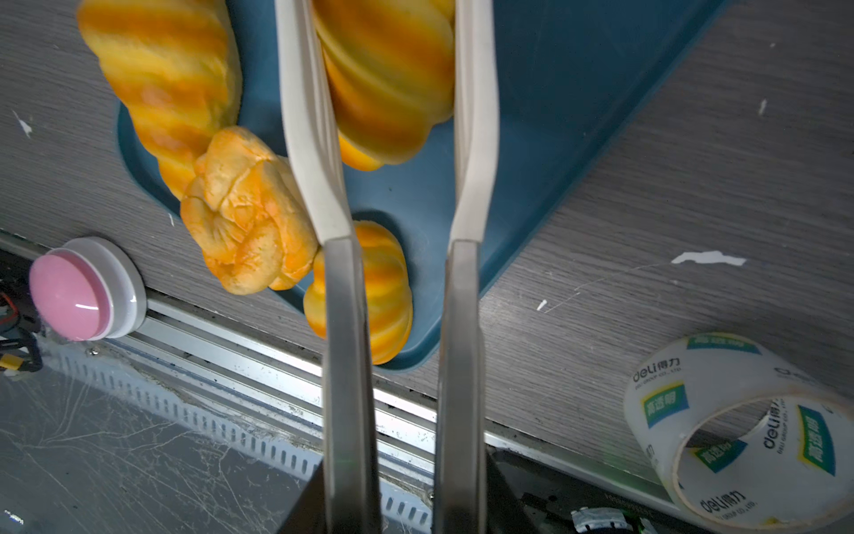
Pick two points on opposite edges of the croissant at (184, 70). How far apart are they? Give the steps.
Physical size ≈ 6.7 cm
Edge pixels: (124, 104), (235, 42)
Size in the image = √((235 − 124)² + (104 − 42)²) = 127 px
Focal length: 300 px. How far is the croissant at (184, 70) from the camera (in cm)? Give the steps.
Depth = focal length × physical size / size in the image = 300 × 6.7 / 127 = 15.8 cm
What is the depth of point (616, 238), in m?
0.174
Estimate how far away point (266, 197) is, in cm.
15.6
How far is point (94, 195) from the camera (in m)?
0.248
